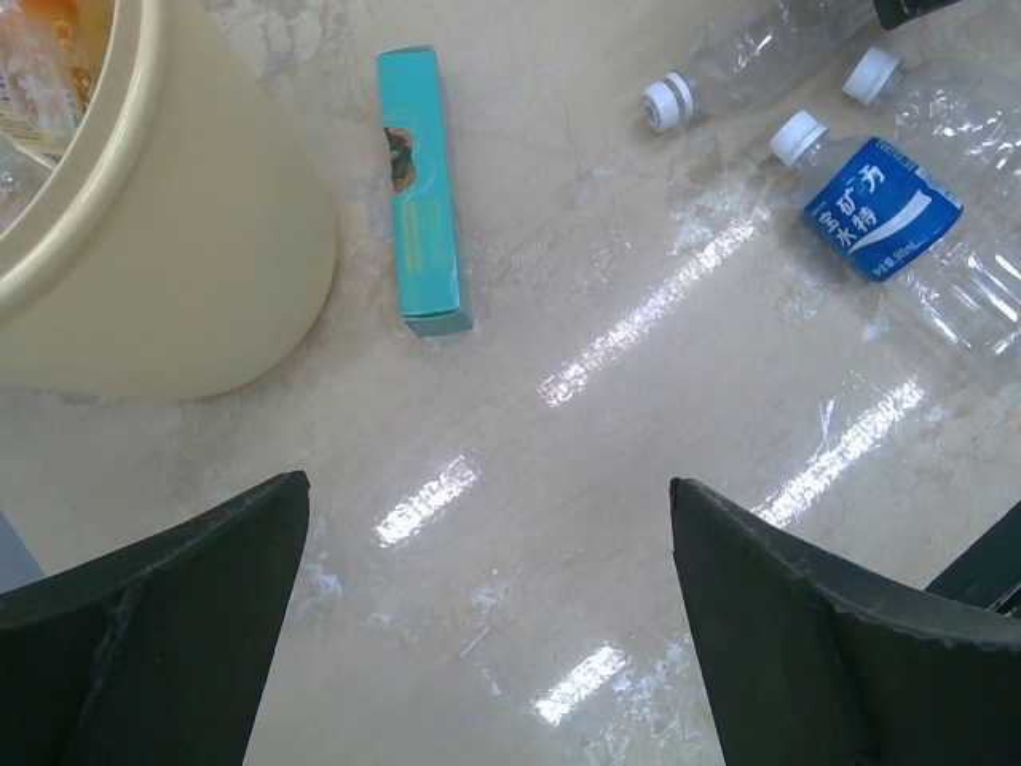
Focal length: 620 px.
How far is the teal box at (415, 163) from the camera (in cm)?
41.8
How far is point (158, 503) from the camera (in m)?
0.435
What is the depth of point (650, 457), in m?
0.415
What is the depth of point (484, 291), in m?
0.439
